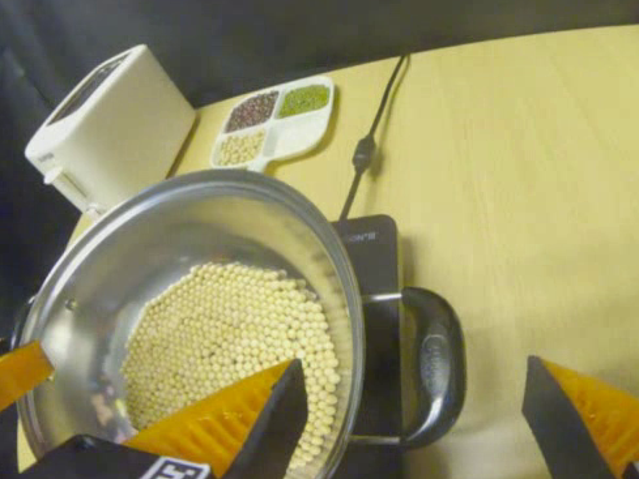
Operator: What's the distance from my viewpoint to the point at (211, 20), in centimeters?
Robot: Around 47.1cm.
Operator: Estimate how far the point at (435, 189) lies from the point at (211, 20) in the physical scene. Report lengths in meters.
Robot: I get 0.390m.
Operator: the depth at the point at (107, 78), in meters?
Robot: 0.417m, roughly.
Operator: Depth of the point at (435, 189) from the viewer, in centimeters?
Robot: I'd estimate 36.9cm.
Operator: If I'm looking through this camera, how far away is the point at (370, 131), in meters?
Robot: 0.412m.
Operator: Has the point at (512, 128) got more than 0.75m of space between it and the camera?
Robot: No.
